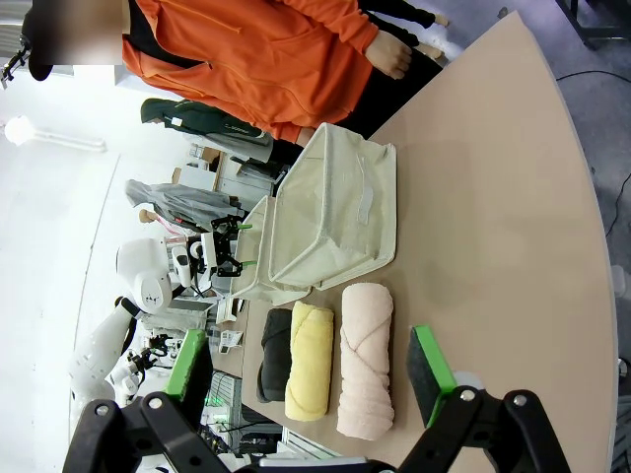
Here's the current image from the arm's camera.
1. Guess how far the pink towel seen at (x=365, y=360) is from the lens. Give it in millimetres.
458 mm
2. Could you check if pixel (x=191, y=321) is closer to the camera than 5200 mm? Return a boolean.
true
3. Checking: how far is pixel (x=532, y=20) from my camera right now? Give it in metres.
1.149 m
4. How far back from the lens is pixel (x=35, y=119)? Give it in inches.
143.1 in
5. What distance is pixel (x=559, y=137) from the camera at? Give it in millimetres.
297 mm
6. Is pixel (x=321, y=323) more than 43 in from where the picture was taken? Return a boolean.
false
